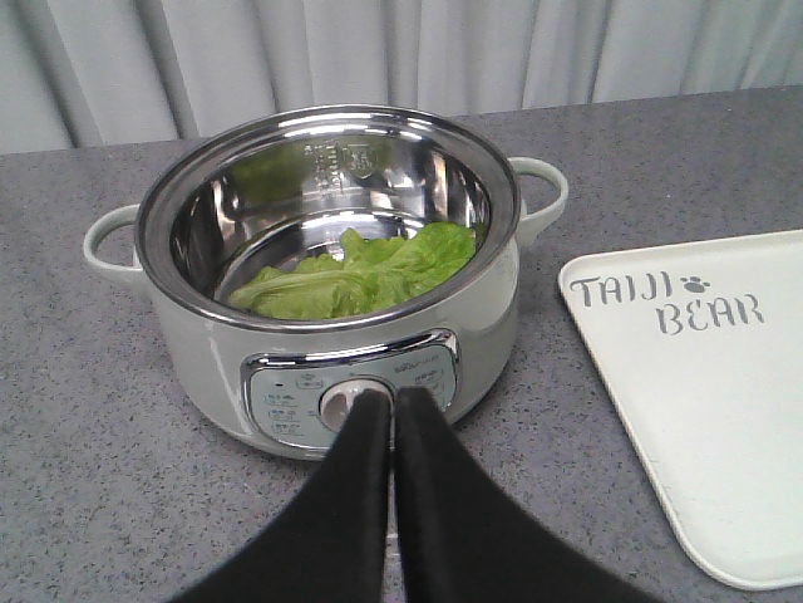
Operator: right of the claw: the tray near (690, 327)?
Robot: Yes
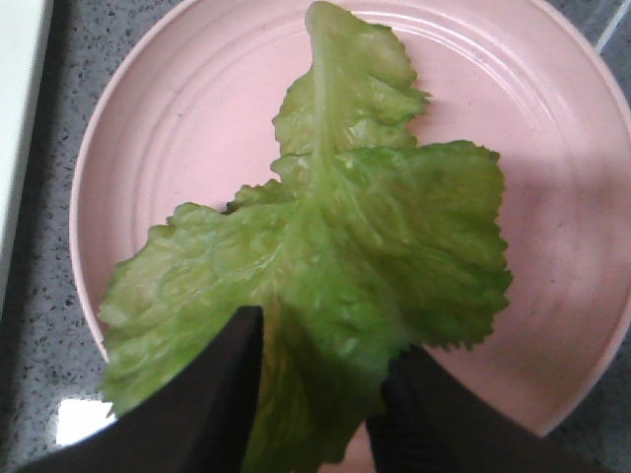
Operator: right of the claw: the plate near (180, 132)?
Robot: No
